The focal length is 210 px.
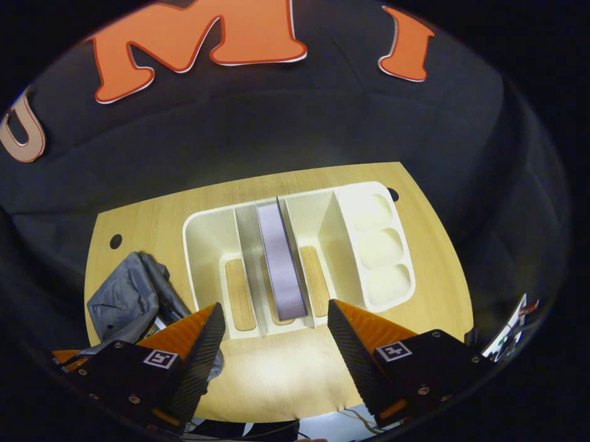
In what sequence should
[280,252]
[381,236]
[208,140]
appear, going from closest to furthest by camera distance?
1. [280,252]
2. [381,236]
3. [208,140]

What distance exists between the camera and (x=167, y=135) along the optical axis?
330 mm

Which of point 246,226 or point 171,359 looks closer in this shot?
point 171,359

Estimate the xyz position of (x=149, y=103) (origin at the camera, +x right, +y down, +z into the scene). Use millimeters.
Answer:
(-260, -259, 236)

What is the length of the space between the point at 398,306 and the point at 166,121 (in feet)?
2.24

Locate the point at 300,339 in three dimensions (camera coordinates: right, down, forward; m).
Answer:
(0.019, 0.271, 0.340)

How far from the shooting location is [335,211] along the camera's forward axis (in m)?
0.33

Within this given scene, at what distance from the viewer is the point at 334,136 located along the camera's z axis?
1.552 feet

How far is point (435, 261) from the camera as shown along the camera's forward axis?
44.3 cm

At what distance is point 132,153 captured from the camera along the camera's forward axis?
323mm

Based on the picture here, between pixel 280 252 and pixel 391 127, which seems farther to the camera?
pixel 391 127

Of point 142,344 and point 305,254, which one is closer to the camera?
point 142,344

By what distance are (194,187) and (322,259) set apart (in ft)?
1.39

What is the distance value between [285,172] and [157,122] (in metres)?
0.38

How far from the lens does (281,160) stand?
52.4 cm

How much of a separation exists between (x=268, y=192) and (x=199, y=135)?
0.25m

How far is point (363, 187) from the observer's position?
0.32 m

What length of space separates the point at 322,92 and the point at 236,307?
543 mm

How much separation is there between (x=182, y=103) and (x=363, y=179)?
52.7cm

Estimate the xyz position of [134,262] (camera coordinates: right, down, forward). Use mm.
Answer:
(-386, 116, 363)

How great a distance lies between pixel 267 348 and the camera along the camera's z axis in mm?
325

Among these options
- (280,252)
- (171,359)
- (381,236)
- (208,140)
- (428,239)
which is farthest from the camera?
(428,239)

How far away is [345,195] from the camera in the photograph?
0.32 meters
